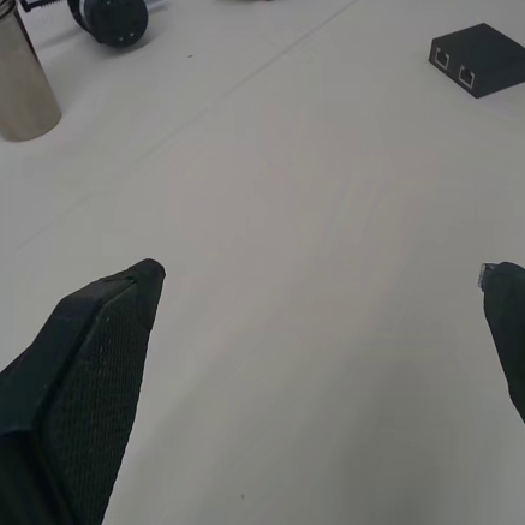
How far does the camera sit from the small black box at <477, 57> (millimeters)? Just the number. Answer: 315
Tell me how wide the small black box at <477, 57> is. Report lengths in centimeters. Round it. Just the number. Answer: 6
